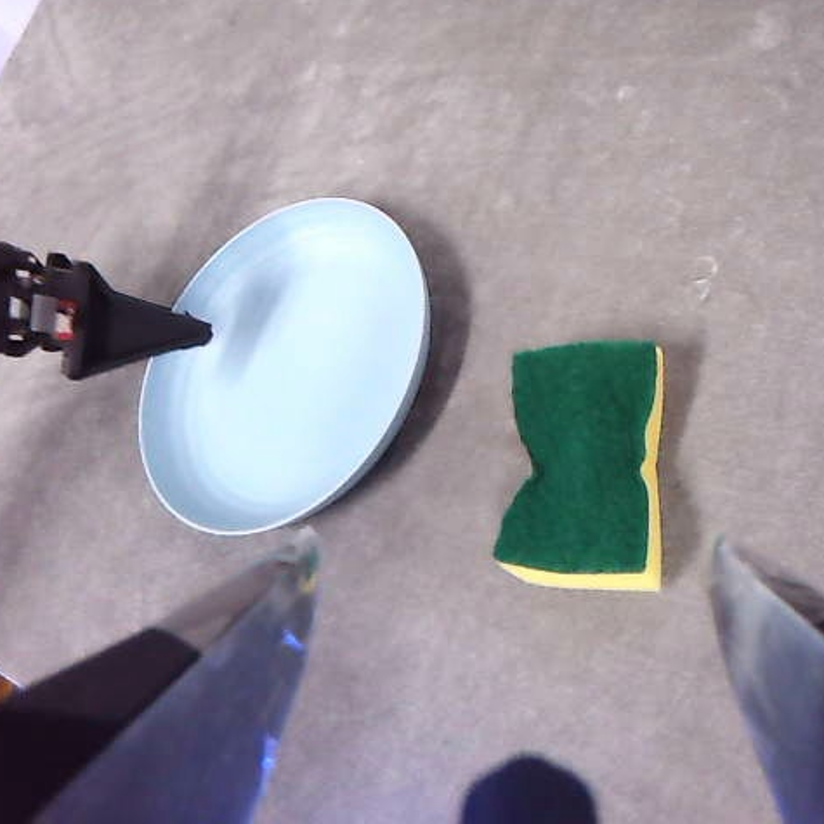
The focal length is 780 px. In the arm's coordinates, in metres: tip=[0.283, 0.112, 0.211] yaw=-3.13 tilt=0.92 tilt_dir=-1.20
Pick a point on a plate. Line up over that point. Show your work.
Plate: at (266, 420)
Spot straight below the gripper: (729, 695)
Error right in the picture ≈ -0.241 m
Error up in the picture ≈ 0.157 m
Picture right, in the arm's axes = (cos(yaw), sin(yaw)) = (cos(-3.13), sin(-3.13)) = (-1.000, -0.012)
Picture up, in the arm's axes = (-sin(yaw), cos(yaw)) = (0.012, -1.000)
Move = error right * picture right + error up * picture up = -0.241 * (-1.000, -0.012) + 0.157 * (0.012, -1.000) = (0.243, -0.154) m
Target = tip + move = (0.283, 0.112) + (0.243, -0.154) = (0.526, -0.042) m
Length of the move = sqrt(0.243^2 + (-0.154)^2) = 0.288 m
Lined up before moving (within 0.02 m)? 0.288 >= 0.02, so no
